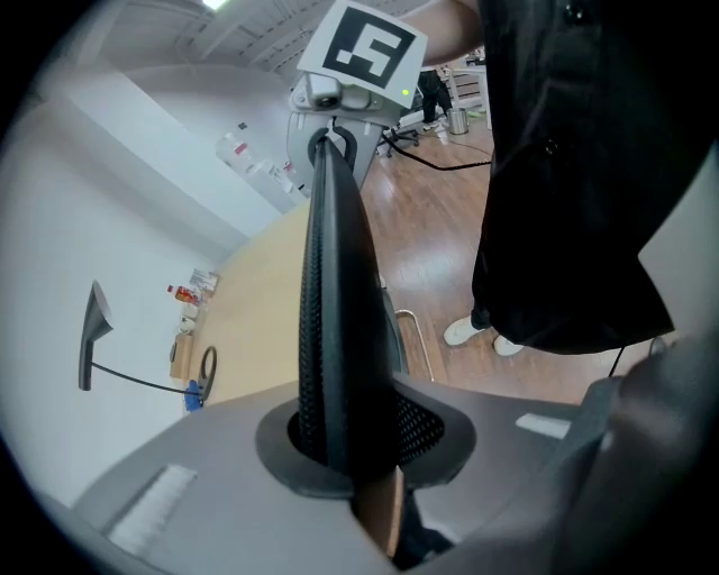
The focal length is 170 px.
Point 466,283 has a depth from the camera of 92.8 centimetres.
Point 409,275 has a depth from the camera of 112.7 centimetres.
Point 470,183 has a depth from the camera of 118.2 centimetres.
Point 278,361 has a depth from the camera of 34.7 centimetres.
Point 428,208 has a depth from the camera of 127.7 centimetres.
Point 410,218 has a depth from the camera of 131.9 centimetres.
